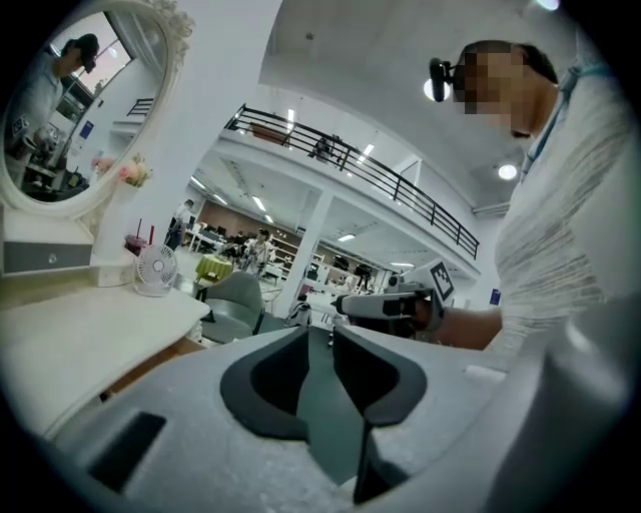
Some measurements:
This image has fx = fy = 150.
The z-distance from the camera to point (x=303, y=319) is 2.33 metres.
Measured in 3D, the distance from point (x=386, y=148) to point (x=243, y=136) is 3.72 metres.
Measured in 3D, the distance from point (x=303, y=319) to point (x=197, y=310) is 2.08 metres.
A string stretched from point (x=438, y=211) to point (x=316, y=164) would measure 3.49 metres.
Measured from the camera, the farther of point (x=438, y=211) and point (x=243, y=136) is point (x=438, y=211).
